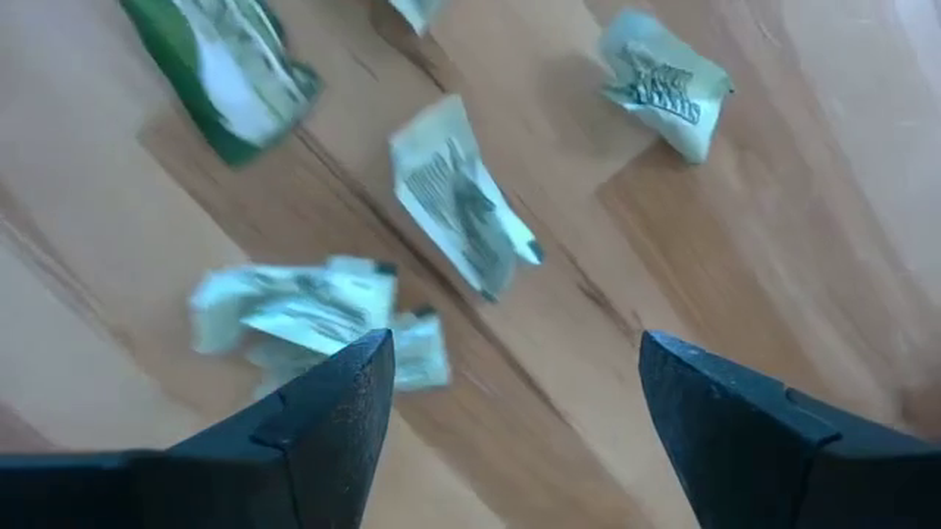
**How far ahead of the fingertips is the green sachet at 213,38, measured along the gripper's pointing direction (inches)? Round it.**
About 2 in along the axis.

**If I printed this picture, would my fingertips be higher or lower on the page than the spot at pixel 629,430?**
In the picture, the fingertips appear higher than the spot at pixel 629,430.

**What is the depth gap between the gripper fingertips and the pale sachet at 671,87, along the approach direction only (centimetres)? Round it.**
6 cm or so.

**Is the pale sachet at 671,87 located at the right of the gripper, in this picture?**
yes

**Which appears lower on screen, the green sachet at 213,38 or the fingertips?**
The fingertips are lower in the image.

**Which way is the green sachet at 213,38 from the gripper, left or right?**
Left for the green sachet at 213,38.

